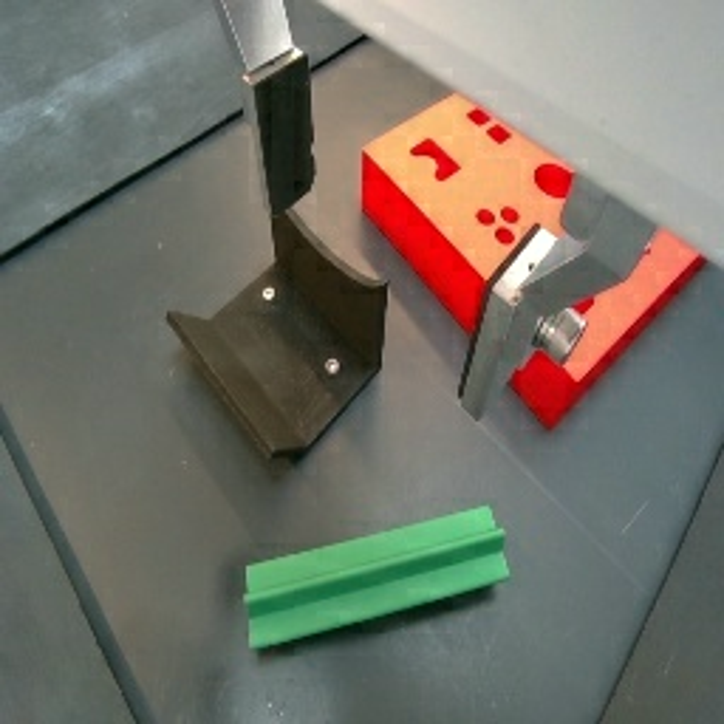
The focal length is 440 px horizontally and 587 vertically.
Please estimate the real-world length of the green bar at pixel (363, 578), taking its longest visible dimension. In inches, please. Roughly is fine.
6 in
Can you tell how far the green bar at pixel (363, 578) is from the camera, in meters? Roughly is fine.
0.25 m
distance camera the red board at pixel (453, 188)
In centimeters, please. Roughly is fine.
36 cm
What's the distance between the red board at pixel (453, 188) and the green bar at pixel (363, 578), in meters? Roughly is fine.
0.24 m
